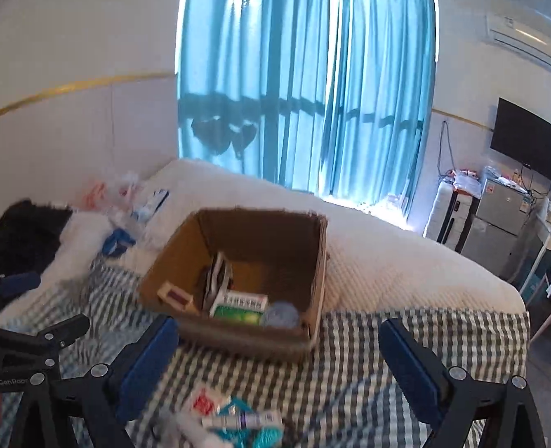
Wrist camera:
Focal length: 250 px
> Which one's further back, the spot at (261, 342) or the spot at (95, 101)?
The spot at (95, 101).
> I need to know which is nearer the camera, the spot at (479, 270) or the spot at (289, 413).
The spot at (289, 413).
> Distance of the spot at (442, 161) from the lens (centimeters)? A rough figure will do. Don't use digits.
One hundred sixty-nine centimetres.
> Does the spot at (304, 418) appear deeper in the image than the spot at (436, 109)? Answer yes or no.
No.
> how far is the spot at (442, 161) from the spot at (436, 109) in real life
Give it in centimeters. A rough figure will do. Don't use digits.
Forty-three centimetres.
> For the log: distance between the spot at (261, 342) and the spot at (95, 101) (centimeters)? A rough figure will do. Don't use digits.
Ninety-nine centimetres.
